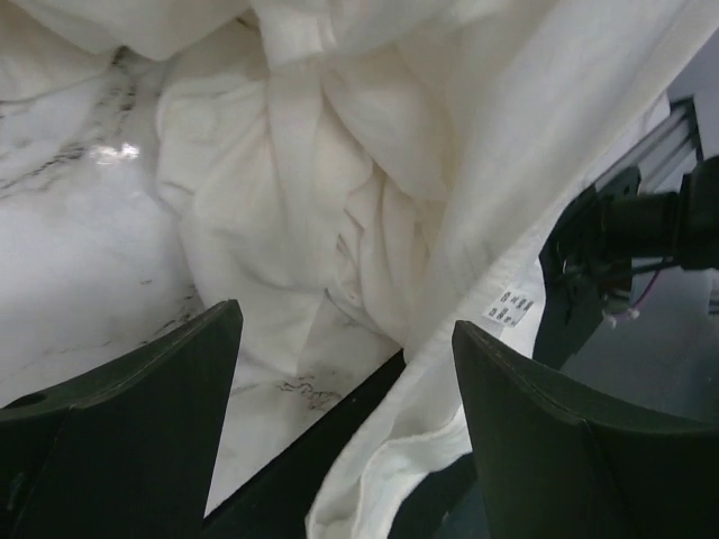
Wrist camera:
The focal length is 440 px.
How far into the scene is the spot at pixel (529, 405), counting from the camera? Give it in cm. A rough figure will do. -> 8
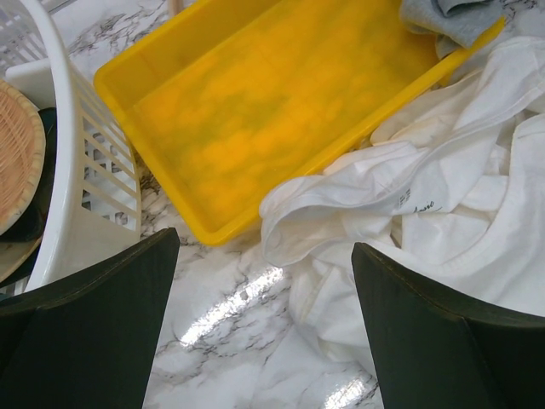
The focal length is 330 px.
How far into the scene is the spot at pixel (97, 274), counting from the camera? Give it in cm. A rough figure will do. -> 10
